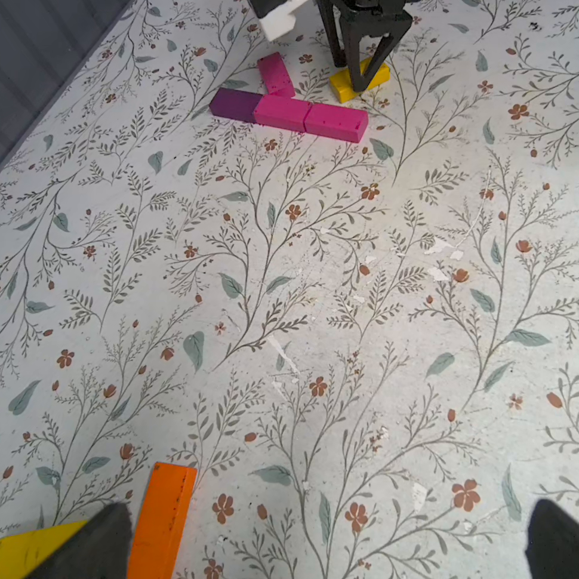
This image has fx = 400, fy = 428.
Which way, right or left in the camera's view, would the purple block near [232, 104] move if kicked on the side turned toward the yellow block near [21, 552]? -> Right.
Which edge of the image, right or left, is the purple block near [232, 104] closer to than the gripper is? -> Left.
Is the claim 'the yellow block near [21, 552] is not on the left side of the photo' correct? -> No.
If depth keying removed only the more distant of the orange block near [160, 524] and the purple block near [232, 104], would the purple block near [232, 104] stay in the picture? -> No.
